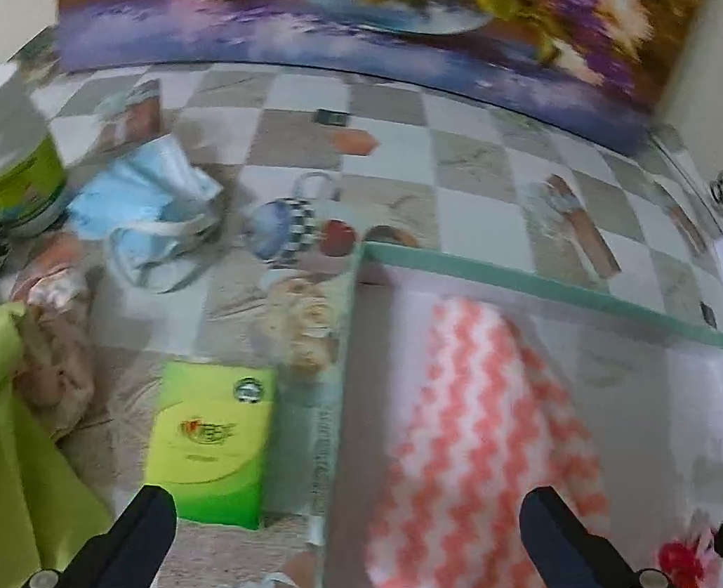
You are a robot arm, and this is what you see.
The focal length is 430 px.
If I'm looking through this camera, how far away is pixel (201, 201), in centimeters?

Around 22.0 cm.

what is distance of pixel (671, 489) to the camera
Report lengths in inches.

Roughly 7.5 in from the viewpoint.

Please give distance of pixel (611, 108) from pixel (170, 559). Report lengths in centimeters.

Best guess: 50.1 cm.

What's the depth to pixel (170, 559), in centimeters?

The camera is 13.9 cm from pixel (170, 559).

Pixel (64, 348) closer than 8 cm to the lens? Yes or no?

no

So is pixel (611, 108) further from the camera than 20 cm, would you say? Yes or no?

yes

